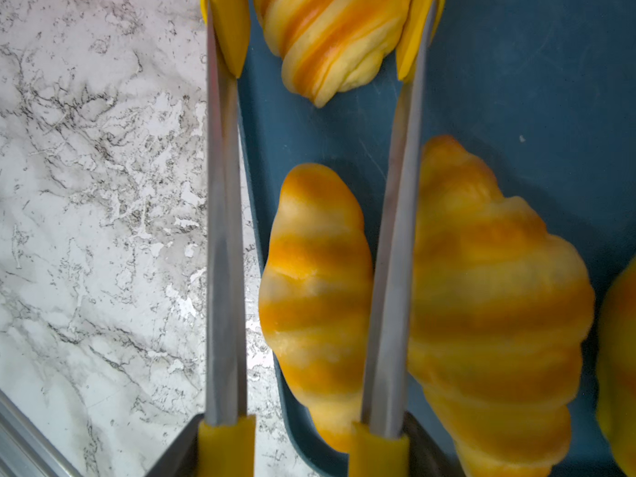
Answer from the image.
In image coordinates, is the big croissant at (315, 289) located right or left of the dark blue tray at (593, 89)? Left
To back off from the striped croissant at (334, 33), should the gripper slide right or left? Left
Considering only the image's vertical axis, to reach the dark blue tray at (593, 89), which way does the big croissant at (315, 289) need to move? Up
